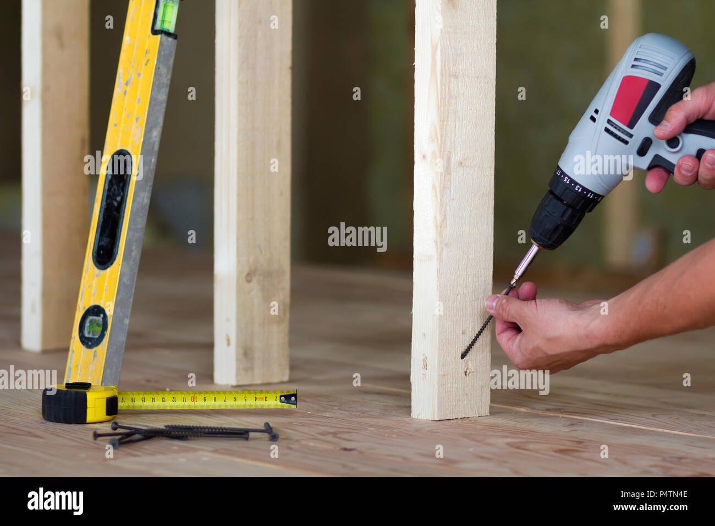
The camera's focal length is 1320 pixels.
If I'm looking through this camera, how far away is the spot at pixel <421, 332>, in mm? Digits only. 1279
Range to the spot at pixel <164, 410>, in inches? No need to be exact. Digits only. 52
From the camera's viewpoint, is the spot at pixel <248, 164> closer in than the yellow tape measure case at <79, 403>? no
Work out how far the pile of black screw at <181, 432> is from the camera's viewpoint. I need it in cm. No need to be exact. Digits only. 119
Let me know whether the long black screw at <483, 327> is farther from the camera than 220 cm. no
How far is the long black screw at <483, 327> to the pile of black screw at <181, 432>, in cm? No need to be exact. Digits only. 31
